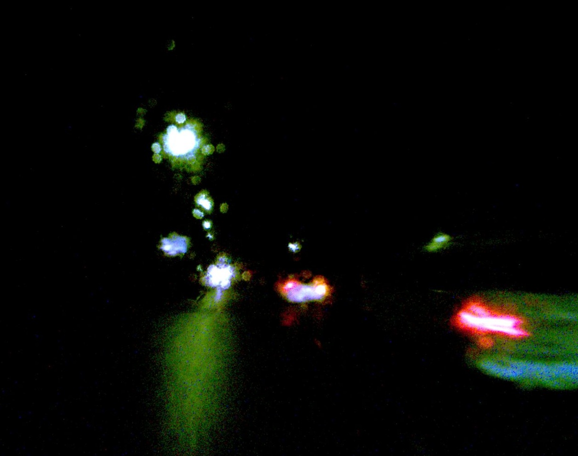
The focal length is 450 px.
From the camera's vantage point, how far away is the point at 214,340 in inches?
405

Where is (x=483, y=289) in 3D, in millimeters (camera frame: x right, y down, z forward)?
(2208, 721, 5651)

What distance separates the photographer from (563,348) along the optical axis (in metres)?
4.46

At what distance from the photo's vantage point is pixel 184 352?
858 cm

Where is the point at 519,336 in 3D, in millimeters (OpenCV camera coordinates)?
(2159, 1046, 4649)

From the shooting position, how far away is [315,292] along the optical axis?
19445mm

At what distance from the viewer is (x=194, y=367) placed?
7440 mm

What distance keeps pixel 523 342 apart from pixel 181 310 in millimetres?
14329

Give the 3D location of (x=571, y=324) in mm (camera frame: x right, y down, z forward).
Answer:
(2502, 879, 4480)

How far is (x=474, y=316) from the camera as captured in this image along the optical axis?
5427 mm

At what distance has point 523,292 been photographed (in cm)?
473

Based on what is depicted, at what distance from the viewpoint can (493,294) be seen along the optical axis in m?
5.81

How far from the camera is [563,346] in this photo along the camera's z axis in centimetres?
446

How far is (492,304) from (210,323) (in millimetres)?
9307
